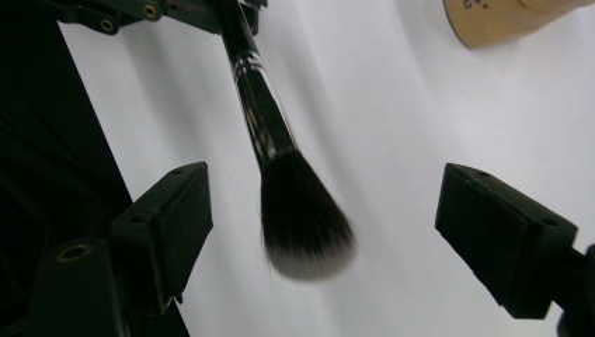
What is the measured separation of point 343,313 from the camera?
0.22 m

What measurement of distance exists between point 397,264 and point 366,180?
0.07 meters

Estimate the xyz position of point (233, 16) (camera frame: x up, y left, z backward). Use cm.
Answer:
(6.8, 2.8, -13.7)

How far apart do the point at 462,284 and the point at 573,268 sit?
0.19 metres

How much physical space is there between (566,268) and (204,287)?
206 mm

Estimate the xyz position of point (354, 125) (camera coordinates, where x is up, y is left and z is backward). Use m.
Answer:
(0.031, -0.042, -0.222)

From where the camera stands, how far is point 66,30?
0.21 metres

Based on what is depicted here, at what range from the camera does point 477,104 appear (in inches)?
8.96

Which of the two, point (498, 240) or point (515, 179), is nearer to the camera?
point (498, 240)

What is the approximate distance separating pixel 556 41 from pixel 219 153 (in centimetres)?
26.7

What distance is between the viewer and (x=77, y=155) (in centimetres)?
29.7

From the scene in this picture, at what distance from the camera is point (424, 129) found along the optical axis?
0.739 ft

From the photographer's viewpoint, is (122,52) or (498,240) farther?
(122,52)

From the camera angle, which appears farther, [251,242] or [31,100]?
[31,100]

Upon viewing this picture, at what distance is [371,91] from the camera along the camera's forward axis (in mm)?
222

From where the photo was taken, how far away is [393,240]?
0.23 meters

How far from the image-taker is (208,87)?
21.5 cm

